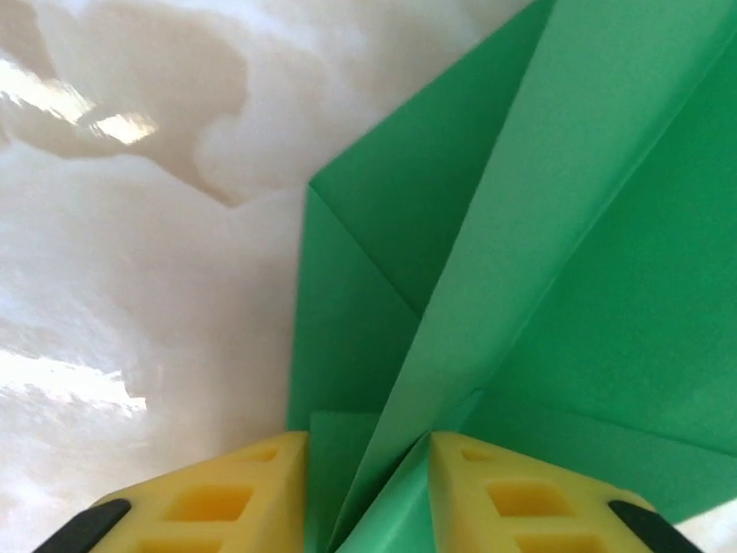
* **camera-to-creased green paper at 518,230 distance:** 0.07 metres.
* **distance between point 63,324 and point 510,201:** 0.08 metres.
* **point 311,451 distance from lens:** 0.09 metres.
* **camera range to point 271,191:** 0.08 metres.
